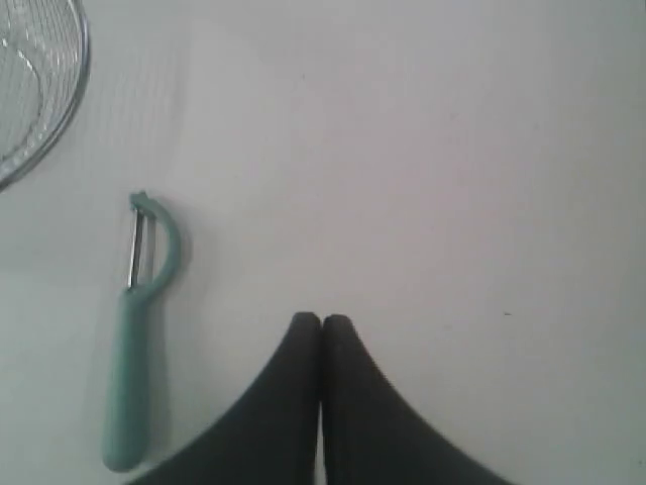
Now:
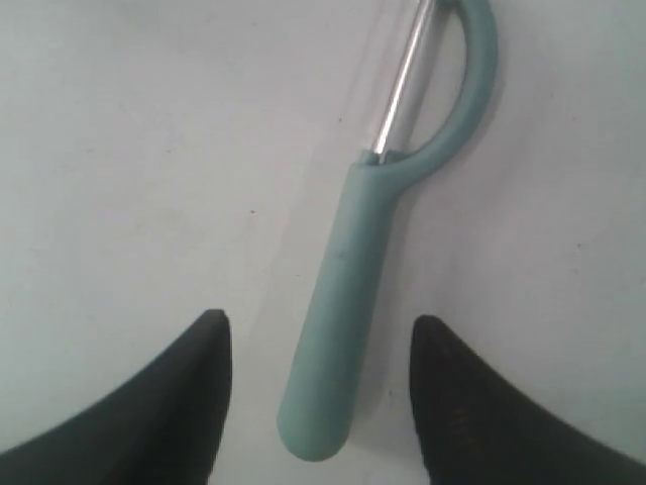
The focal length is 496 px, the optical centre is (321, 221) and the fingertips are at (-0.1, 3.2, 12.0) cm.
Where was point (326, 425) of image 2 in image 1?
[127, 442]
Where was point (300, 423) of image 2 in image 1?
[113, 446]
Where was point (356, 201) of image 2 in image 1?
[124, 312]
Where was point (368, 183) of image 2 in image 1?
[128, 301]
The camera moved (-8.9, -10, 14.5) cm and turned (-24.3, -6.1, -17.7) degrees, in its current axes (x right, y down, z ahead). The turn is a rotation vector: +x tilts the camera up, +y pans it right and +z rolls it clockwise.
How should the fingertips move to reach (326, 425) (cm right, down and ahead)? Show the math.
In image 1: (127, 442)
Lens distortion: small
Corrected for the turn = (127, 442) rotated by (24.3, 6.1, 17.7) degrees = (175, 165)
Parallax in y = 165 - 425 = -260 px
Pixels from centre = 165 - 221 = -56 px
Depth = (focal length * move down - pixels from centre * move ahead) / parallax = (496 * (-10) - (-56) * 14.5) / (-260) = (-4960 - (-812)) / (-260) = -4148 / (-260) = 16.0 cm
Right of the camera = (x - centre x) * depth / focal length = (326 - 321) * 16.0 / 496 = 0.2 cm
Down from the camera = (y - centre y) * depth / focal length = (425 - 221) * 16.0 / 496 = 6.6 cm
From the fingertips = (right, down, depth) - fingertips = (0.2, 6.6, 16.0) - (-0.1, 3.2, 12.0) = (0.3, 3.4, 4.0) cm
If I closed now, would that point be between the fingertips? no
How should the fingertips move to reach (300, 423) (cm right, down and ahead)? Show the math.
In image 1: (113, 446)
Lens distortion: small
Corrected for the turn = (113, 446) rotated by (24.3, 6.1, 17.7) degrees = (163, 164)
Parallax in y = 164 - 423 = -259 px
Pixels from centre = 164 - 221 = -57 px
Depth = (focal length * move down - pixels from centre * move ahead) / parallax = (496 * (-10) - (-57) * 14.5) / (-259) = (-4960 - (-826.5)) / (-259) = -4133.5 / (-259) = 16.0 cm
Right of the camera = (x - centre x) * depth / focal length = (300 - 321) * 16.0 / 496 = -0.7 cm
Down from the camera = (y - centre y) * depth / focal length = (423 - 221) * 16.0 / 496 = 6.5 cm
From the fingertips = (right, down, depth) - fingertips = (-0.7, 6.5, 16.0) - (-0.1, 3.2, 12.0) = (-0.6, 3.3, 4.0) cm
If I closed now, would that point be between the fingertips? no
